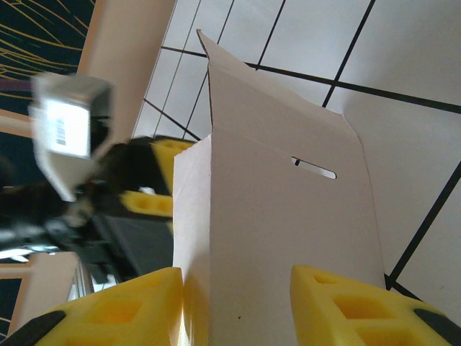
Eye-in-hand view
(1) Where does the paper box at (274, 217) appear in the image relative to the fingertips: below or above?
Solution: Above
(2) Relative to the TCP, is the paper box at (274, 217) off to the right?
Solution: Yes
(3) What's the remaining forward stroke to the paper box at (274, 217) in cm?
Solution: About 3.0 cm
